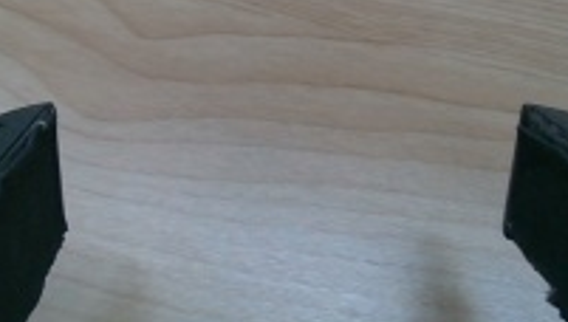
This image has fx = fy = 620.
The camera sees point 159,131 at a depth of 13.7cm.
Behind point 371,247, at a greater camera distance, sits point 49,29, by 2.0cm.
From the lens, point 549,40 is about 15.1cm away.
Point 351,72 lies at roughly 14.5cm from the camera.
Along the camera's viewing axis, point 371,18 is 15.2cm out.
